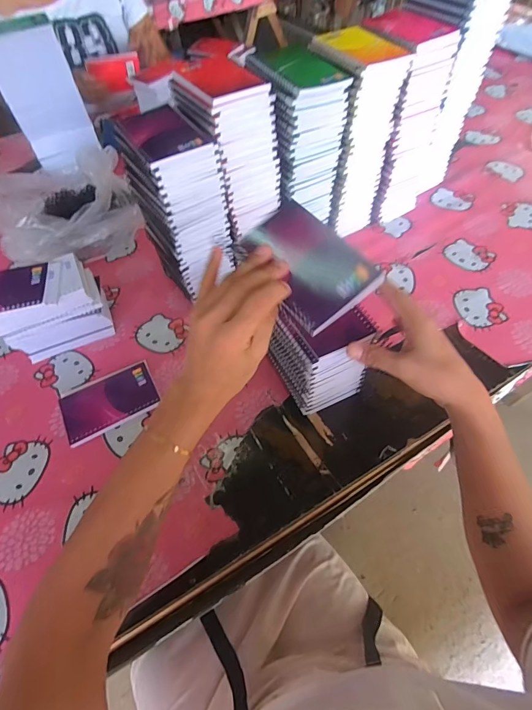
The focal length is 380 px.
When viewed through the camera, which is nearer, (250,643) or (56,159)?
(250,643)

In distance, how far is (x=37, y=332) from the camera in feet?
1.728

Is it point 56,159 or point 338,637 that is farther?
point 56,159

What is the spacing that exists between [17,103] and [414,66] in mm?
735

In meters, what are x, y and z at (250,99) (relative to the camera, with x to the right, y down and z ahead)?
(-0.019, -0.316, 0.469)

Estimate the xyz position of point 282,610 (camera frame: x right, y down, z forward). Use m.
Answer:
(0.023, 0.364, 0.539)

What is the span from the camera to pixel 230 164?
1.691 feet

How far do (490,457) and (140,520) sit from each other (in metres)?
0.319

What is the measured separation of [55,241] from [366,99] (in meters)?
0.555

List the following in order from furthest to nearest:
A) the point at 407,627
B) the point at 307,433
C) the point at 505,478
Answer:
the point at 407,627, the point at 307,433, the point at 505,478

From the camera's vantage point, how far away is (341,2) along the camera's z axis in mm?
2135

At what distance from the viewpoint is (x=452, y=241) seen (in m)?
0.716

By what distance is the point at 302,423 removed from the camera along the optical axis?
20.35 inches

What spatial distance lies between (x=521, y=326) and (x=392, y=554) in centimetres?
91.1

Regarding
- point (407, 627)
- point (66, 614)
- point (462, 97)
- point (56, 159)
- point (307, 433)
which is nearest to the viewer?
point (66, 614)

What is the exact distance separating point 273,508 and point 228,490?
5.9 centimetres

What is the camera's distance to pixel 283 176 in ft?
1.875

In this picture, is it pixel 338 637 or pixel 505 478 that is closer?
pixel 505 478

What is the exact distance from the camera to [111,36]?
112.3cm

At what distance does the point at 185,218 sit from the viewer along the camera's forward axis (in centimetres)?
51.3

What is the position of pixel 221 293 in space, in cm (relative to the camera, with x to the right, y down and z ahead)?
(-3.8, -5.2, 32.4)

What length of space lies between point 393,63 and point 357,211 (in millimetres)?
235

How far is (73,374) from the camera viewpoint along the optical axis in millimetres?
586
